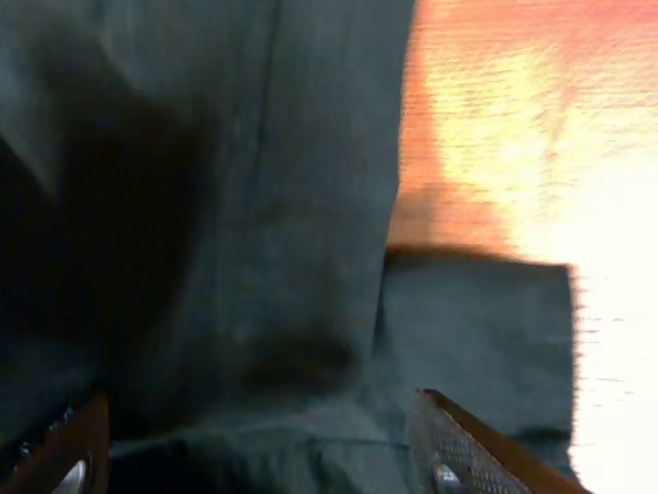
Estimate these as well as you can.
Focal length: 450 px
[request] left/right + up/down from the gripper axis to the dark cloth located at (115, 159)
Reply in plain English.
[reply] Aligning the claw with the dark cloth located at (115, 159) in the gripper's own frame takes 5.6 centimeters to the left and 3.2 centimeters up.
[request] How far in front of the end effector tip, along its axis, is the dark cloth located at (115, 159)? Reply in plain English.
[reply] Ignoring sideways offset, the dark cloth located at (115, 159) is ahead of the fingertips along the tool axis by 8.8 centimeters.
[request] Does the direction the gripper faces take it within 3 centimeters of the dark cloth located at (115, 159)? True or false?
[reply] false
